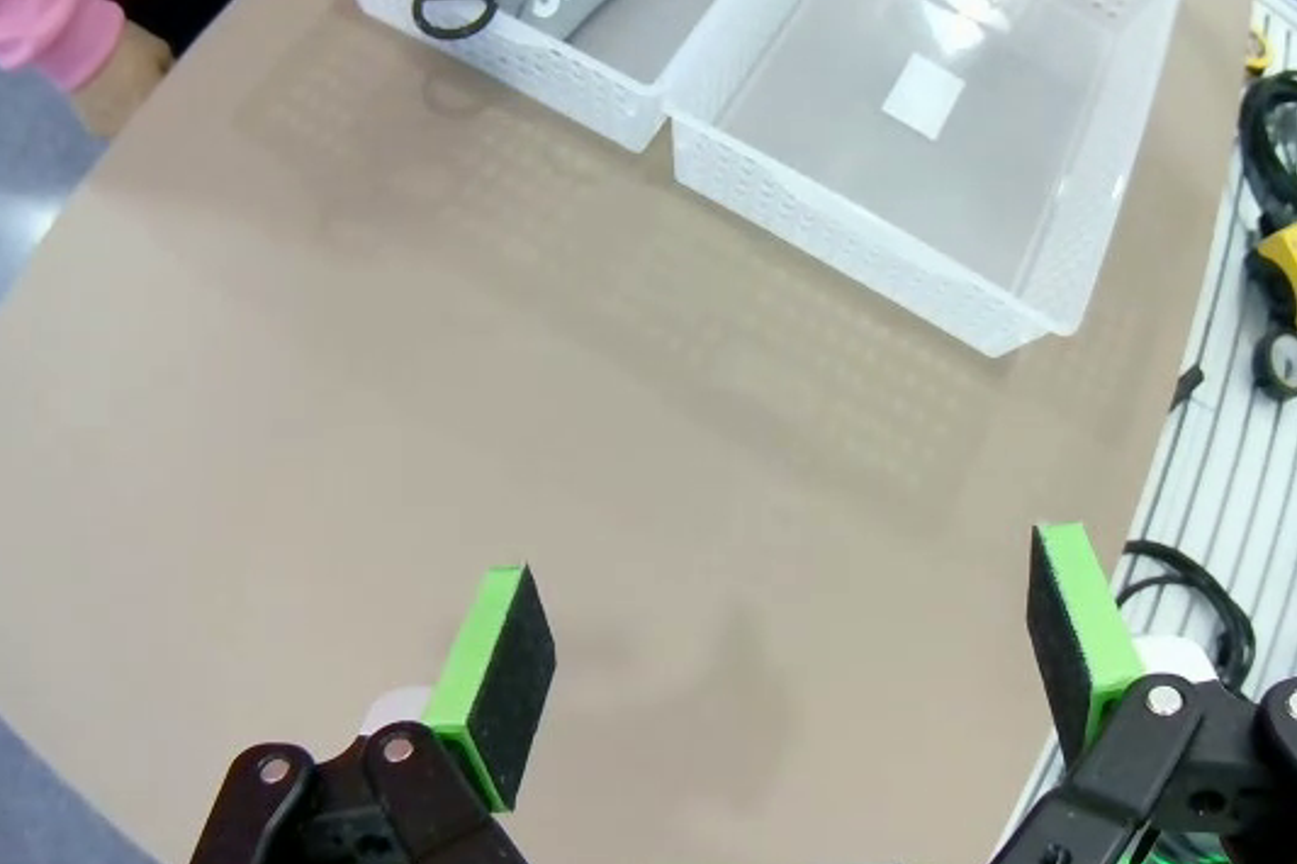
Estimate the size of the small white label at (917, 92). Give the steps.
True span ≈ 3.4 cm
Edge pixels: (898, 82), (949, 111)
Span in pixels = √((949 − 898)² + (111 − 82)²) = 59 px
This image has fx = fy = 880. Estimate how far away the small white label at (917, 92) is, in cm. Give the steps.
Distance from the camera = focal length × true span / span in pixels = 880 × 3.4 / 59 = 50.7 cm
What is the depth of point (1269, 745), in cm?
8.1
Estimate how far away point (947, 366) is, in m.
0.436
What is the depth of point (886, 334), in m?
0.438
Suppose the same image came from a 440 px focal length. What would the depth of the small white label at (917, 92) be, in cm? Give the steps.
Distance from the camera = focal length × true span / span in pixels = 440 × 3.4 / 59 = 25.4 cm
